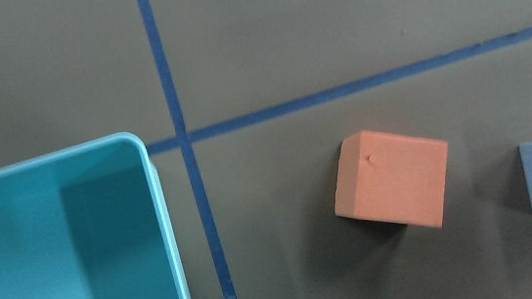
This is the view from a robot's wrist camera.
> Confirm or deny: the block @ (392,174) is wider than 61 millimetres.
Yes.
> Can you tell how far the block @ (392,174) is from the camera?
13.0 inches.
